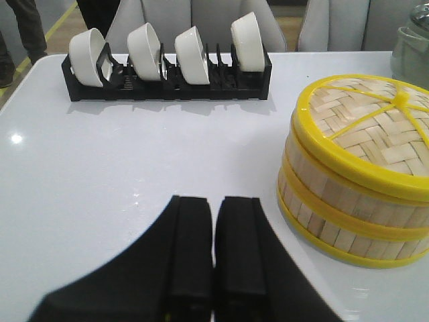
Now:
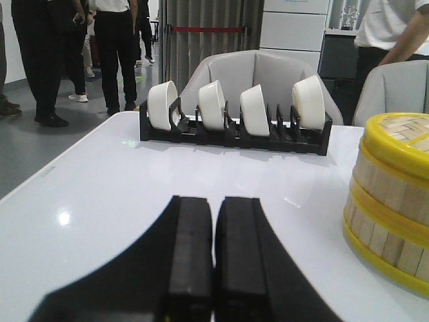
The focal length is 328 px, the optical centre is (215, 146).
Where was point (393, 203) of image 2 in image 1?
[316, 190]
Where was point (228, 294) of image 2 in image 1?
on the gripper
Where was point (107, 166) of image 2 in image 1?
[38, 144]
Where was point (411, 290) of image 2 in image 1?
[330, 255]
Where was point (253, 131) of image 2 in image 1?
[193, 81]
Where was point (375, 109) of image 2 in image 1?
[319, 26]
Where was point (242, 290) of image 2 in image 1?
on the gripper
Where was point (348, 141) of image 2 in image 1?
[289, 75]
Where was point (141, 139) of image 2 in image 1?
[72, 100]
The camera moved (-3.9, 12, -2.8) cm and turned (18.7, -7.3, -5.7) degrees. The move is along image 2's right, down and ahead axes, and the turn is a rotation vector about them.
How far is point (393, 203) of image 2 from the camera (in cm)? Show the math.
In image 1: (316, 190)
Lens distortion: small
With the camera's turn undone = (316, 190) rotated by (-18.7, 7.3, 5.7) degrees = (367, 329)
Shift in y = 329 - 203 = 126 px
Pixels from centre = 329 - 146 = 183 px
Depth = (focal length * move down - pixels from centre * move ahead) / shift = (328 * 12 - 183 * (-2.8)) / 126 = (3936 - (-512.4)) / 126 = 4448.4 / 126 = 35.3 cm
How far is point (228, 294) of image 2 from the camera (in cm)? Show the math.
In image 1: it moves with the camera, so can't triangulate
Depth ~ 7.1 cm
